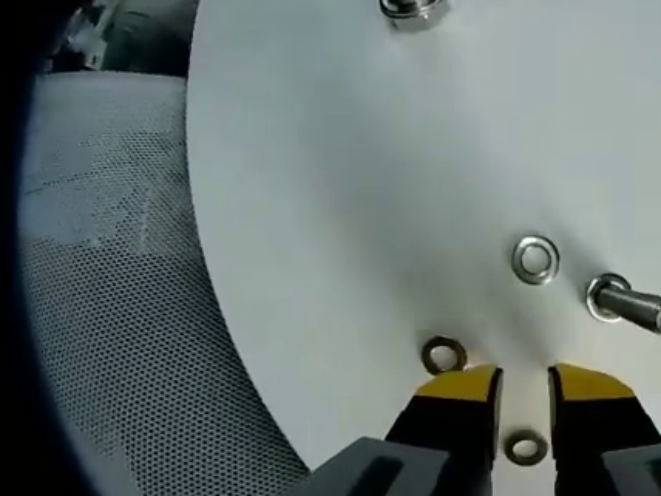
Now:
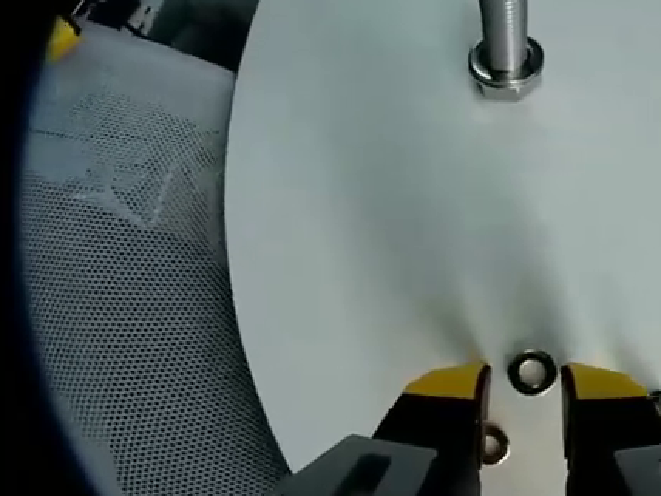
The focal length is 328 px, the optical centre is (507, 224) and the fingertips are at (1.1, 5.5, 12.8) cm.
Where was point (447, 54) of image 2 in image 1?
[364, 5]
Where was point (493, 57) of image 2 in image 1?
out of view
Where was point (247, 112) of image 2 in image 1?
[201, 111]
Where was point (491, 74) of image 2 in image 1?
[400, 7]
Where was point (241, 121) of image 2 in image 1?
[197, 121]
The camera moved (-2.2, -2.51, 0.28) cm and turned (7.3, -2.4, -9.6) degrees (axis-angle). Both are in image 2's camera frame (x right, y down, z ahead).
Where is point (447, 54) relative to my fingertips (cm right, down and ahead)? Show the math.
Same point in image 1: (364, 5)
Lens distortion: too large to triangulate
Depth ≈ 16.3 cm
Right of the camera ≈ -3.3 cm
Down from the camera ≈ -9.4 cm
Offset = (right, down, depth) − fingertips = (-3.3, -9.4, 16.3) − (1.1, 5.5, 12.8) = (-4.4, -14.9, 3.5) cm
Between the fingers? no
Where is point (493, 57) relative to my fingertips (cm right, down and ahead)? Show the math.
Same point in image 1: out of view, so can't triangulate
Depth ≈ 13.4 cm
Right of the camera ≈ -0.6 cm
Down from the camera ≈ -7.5 cm
Offset = (right, down, depth) − fingertips = (-0.6, -7.5, 13.4) − (1.1, 5.5, 12.8) = (-1.7, -13.0, 0.6) cm
Between the fingers? no
